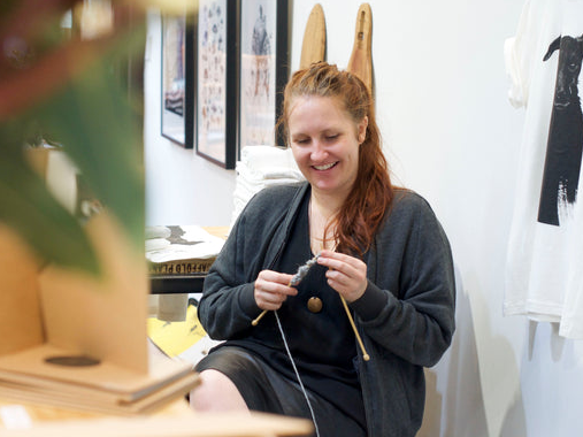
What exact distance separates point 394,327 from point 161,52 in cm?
419

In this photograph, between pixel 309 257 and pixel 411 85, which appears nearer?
pixel 309 257

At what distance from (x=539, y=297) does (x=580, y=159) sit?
0.97 feet

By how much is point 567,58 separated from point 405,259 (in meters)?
0.59

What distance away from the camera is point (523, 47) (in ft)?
5.62

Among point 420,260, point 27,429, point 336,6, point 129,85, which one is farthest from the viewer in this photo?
point 336,6

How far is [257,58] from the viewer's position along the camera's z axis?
3735 millimetres

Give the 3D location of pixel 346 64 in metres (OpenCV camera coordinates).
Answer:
(0.21, -0.58, 2.91)

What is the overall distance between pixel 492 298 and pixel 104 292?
184 cm

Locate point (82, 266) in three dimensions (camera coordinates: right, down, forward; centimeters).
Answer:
(-6, 1, 23)

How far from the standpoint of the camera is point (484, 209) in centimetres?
201

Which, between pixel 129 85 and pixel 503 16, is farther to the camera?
pixel 503 16

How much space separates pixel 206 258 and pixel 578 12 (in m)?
1.34

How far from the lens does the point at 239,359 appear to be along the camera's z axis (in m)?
1.86

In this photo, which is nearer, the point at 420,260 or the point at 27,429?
the point at 27,429

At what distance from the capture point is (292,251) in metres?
1.94

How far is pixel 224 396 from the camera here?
5.71ft

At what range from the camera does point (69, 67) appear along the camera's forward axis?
0.70 feet

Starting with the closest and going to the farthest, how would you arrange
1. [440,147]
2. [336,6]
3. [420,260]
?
[420,260] → [440,147] → [336,6]

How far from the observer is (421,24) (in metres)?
2.30

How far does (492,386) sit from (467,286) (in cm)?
30

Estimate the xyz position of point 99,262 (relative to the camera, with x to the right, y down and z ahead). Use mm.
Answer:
(-57, 13, 230)

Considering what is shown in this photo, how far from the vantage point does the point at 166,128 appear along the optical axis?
5799mm
